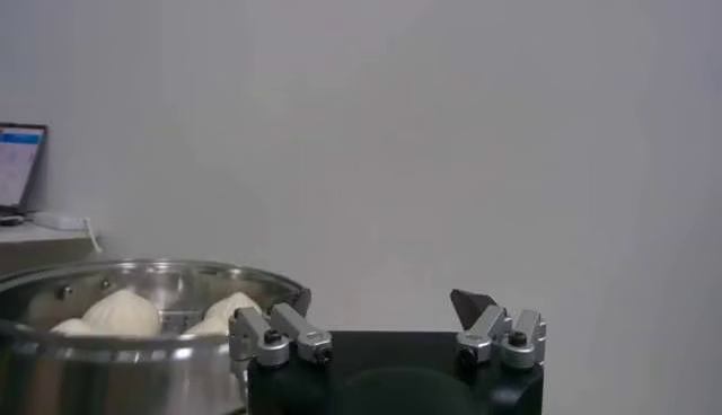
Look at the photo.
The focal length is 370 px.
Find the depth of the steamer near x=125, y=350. 248 millimetres.
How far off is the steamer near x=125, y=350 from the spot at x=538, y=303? 508 millimetres.
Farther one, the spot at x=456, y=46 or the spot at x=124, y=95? The spot at x=124, y=95.
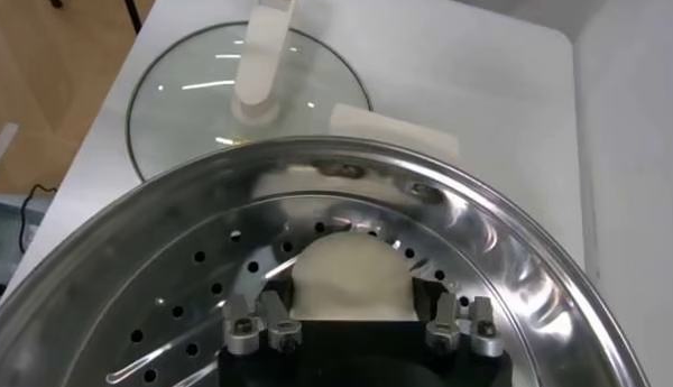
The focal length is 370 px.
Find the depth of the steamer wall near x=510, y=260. 197 millimetres.
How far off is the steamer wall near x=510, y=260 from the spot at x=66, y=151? 1370 millimetres.
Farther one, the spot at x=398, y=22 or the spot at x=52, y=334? The spot at x=398, y=22.
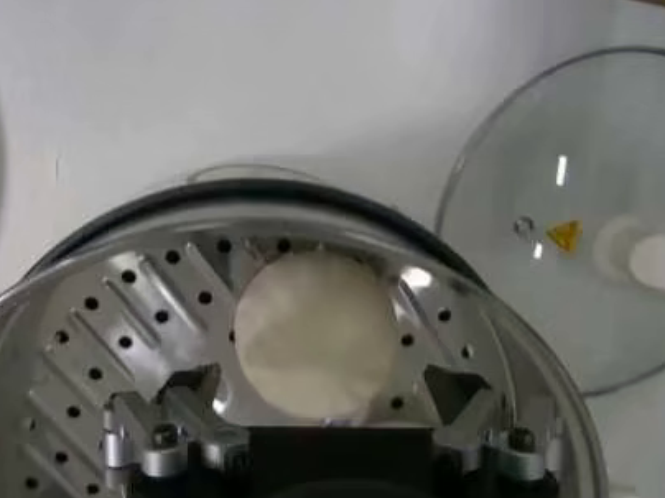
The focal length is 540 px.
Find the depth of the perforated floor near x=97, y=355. 258 millimetres.
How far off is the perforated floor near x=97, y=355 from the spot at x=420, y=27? 305 millimetres.
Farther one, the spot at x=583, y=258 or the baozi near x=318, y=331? The spot at x=583, y=258.
